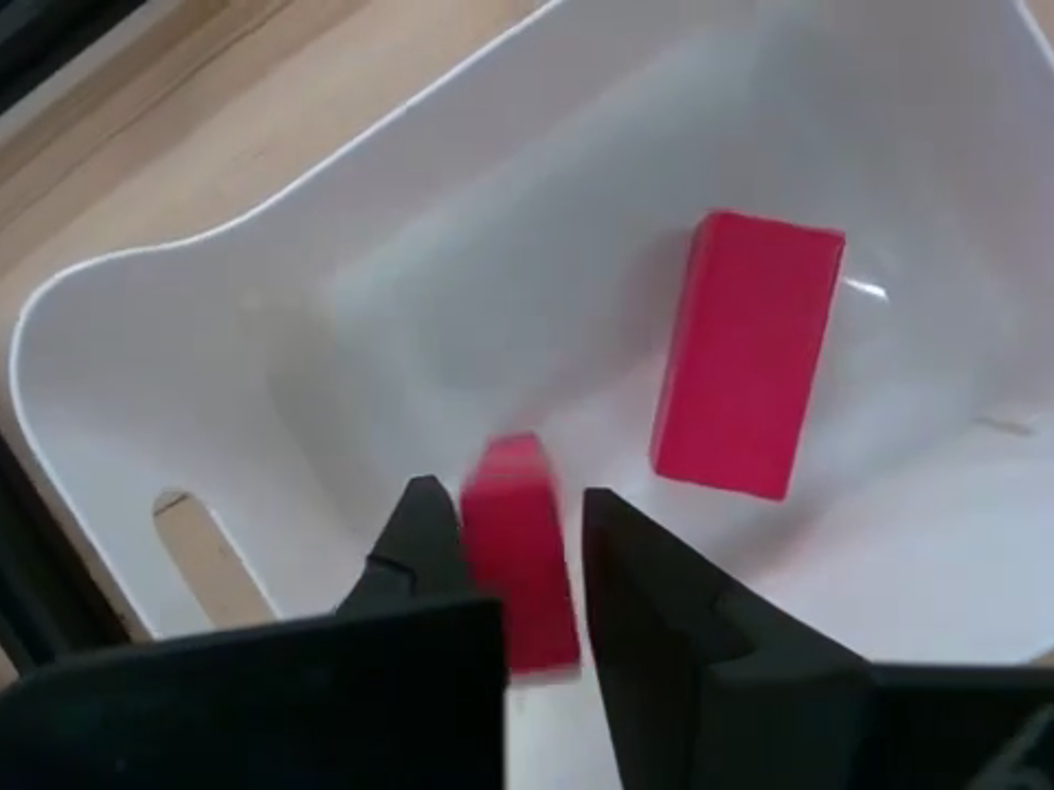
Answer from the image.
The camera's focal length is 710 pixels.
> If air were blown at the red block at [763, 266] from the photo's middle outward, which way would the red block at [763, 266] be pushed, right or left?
Right.
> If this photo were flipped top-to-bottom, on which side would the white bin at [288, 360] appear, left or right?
Left.
